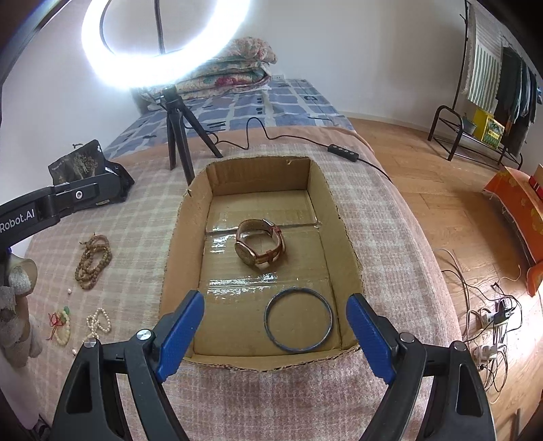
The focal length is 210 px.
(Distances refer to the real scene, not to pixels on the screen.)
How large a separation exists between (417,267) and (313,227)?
160mm

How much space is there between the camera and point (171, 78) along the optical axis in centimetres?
22.7

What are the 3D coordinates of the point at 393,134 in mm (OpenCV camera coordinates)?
(919, -773, 1267)

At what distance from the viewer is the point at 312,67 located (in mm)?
1127

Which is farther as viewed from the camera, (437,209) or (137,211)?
(437,209)

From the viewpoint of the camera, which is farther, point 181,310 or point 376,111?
point 376,111

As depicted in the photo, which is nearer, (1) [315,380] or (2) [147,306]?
(1) [315,380]

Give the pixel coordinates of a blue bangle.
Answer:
(298, 319)

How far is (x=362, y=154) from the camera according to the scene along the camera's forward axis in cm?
41.1

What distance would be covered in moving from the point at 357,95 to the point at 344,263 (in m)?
1.681

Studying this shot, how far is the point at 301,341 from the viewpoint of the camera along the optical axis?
0.188m

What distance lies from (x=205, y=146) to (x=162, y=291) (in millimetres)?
409

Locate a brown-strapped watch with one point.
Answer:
(259, 246)

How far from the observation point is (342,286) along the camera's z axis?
0.198 metres

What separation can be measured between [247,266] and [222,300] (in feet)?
0.170

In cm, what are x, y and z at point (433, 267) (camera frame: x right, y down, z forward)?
(24.0, 4.8, 24.3)

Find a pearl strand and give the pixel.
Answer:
(98, 322)

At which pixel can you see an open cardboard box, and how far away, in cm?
[342, 235], 20.4 cm

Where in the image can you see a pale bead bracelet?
(62,327)

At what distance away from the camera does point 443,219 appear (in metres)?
0.726

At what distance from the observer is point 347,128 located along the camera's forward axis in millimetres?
550

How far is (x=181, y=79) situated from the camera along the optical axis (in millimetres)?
785
